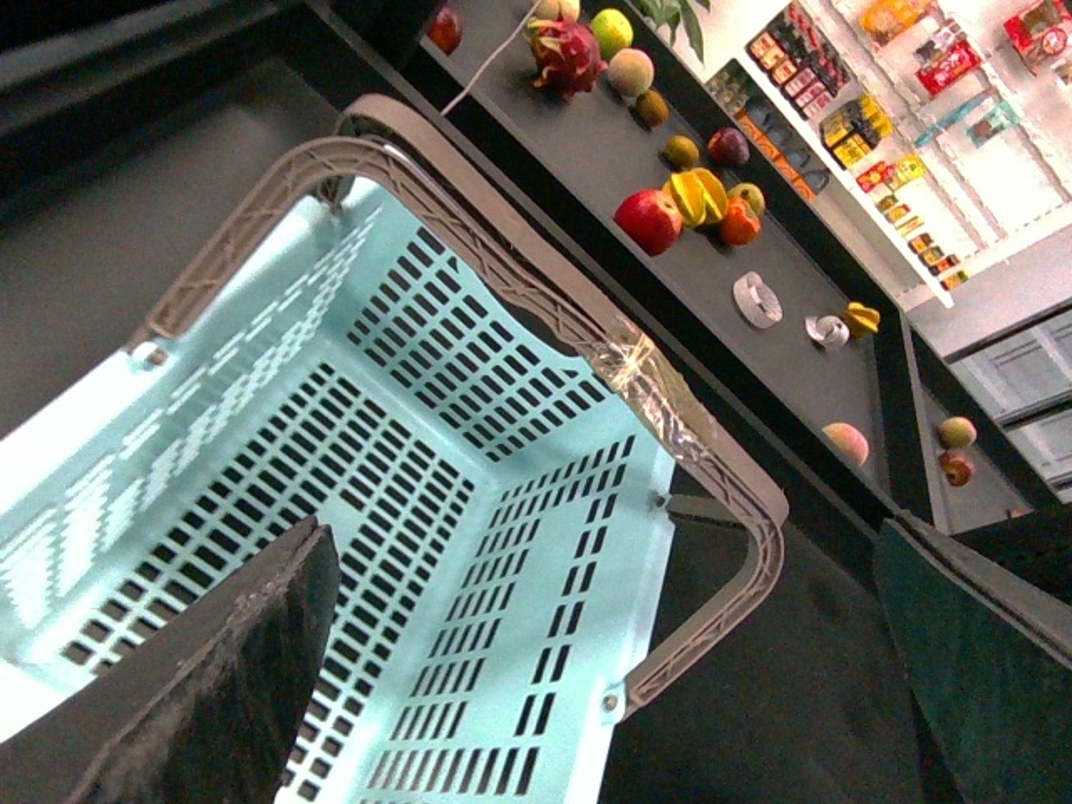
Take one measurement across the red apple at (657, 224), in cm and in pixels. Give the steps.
Real size: about 9.5 cm
Edges: (629, 196), (674, 241)
Apparent size = sqrt((674 - 629)^2 + (241 - 196)^2) = 64 px
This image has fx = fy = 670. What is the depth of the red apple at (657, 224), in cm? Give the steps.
Distance = focal length * real size / apparent size = 670 * 9.5 / 64 = 99.5 cm
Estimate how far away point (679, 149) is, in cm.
128.5
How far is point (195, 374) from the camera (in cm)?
31.1
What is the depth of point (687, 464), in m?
0.291
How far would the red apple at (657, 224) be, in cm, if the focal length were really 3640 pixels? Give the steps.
Distance = focal length * real size / apparent size = 3640 * 9.5 / 64 = 540.3 cm
